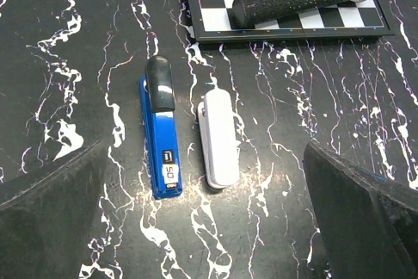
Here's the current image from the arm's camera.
Based on the photo, the length of the white marker located at column 218, row 137 is estimated at 107 millimeters.
End to end, the blue stapler located at column 160, row 132 spans about 154 millimeters.
The camera's distance to the blue stapler located at column 160, row 132 comes out to 350 millimeters.
